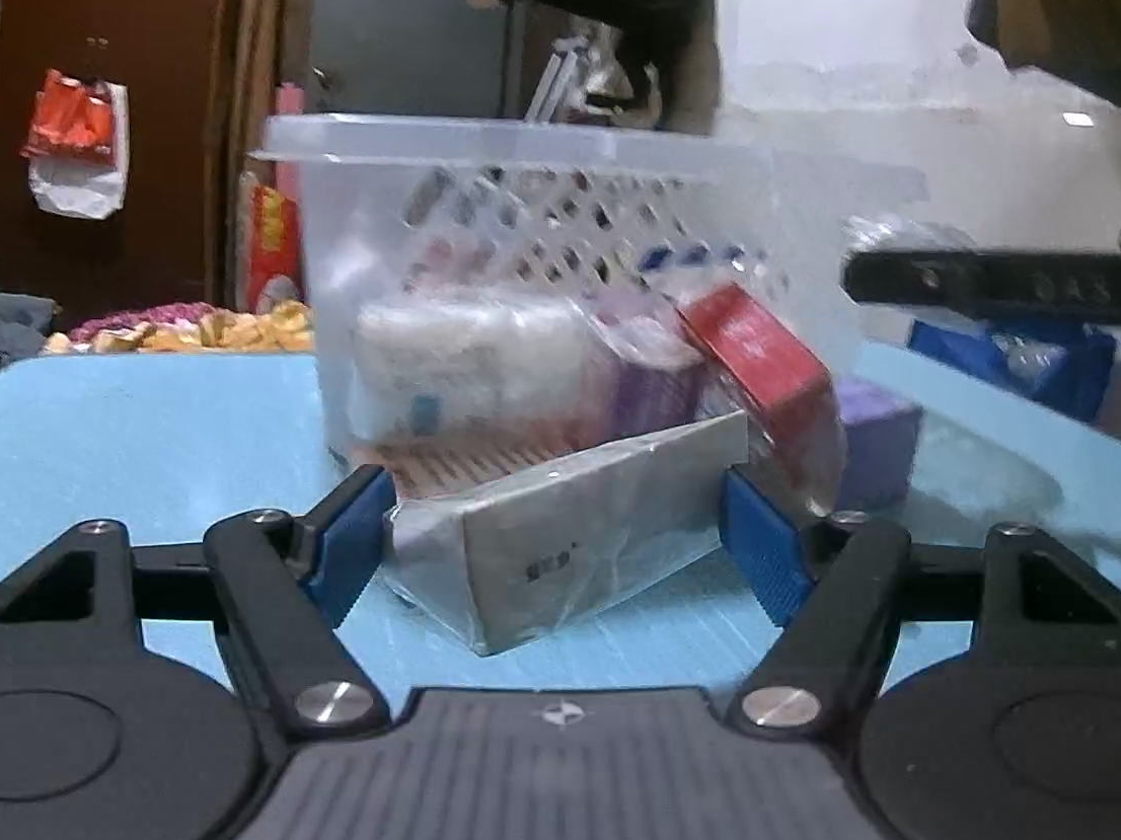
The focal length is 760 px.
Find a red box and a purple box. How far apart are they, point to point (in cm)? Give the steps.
Red box: at (783, 386), depth ≈ 21.6 cm
Purple box: at (879, 423), depth ≈ 26.0 cm
Offset in the image plane ≈ 5.6 cm
Depth offset = 26.0 - 21.6 = 4.4 cm
Distance = √(offset in the image plane² + depth offset²) = √(5.6² + 4.4²) = 7.1 cm
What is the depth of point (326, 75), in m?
2.56
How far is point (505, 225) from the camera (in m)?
0.25
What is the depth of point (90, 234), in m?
2.11
